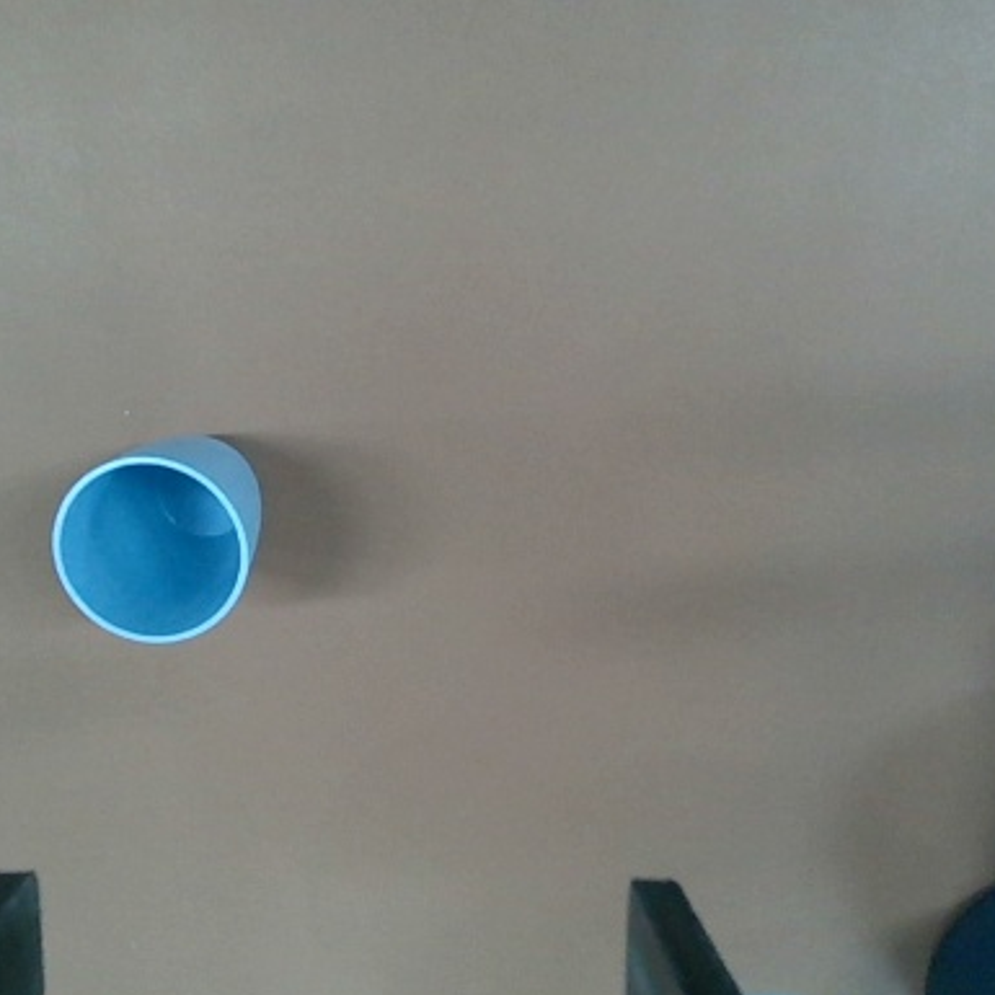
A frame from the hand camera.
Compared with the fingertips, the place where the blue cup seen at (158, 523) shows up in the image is higher.
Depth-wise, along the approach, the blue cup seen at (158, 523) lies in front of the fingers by 0.339 metres.
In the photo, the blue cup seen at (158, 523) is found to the left of the gripper.
